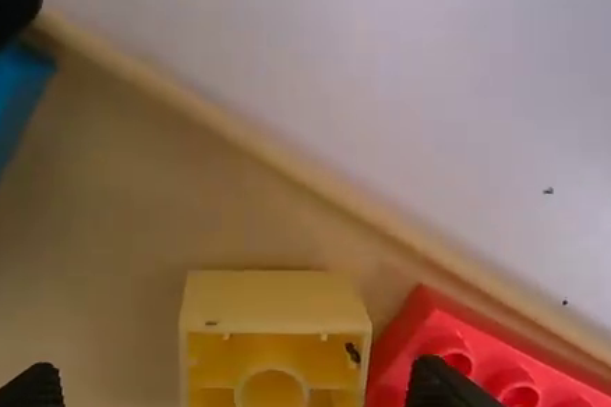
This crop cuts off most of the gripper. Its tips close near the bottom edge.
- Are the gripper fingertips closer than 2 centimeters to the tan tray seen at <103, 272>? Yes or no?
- No.
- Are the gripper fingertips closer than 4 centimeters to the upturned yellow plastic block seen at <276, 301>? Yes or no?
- Yes.
